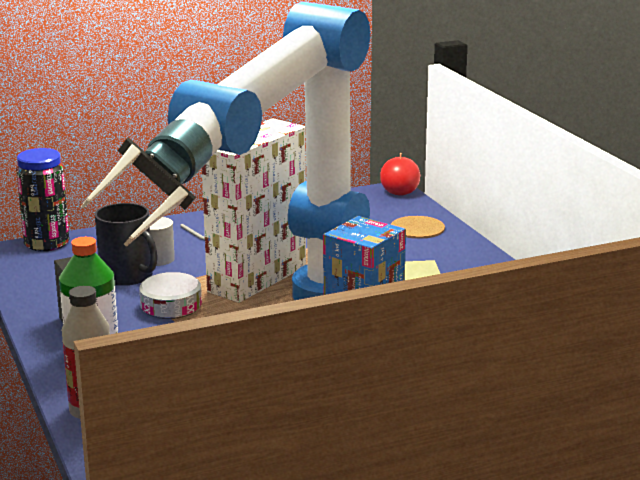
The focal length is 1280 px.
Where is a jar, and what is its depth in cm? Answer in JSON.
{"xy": [42, 199], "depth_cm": 191.6}
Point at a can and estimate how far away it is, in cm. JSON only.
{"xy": [170, 295], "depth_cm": 173.0}
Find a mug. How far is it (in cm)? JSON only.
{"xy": [113, 237], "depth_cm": 181.3}
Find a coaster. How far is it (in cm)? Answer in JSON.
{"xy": [420, 226], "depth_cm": 203.2}
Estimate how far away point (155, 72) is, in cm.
217.4
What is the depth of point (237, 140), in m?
1.53
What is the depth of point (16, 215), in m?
2.17
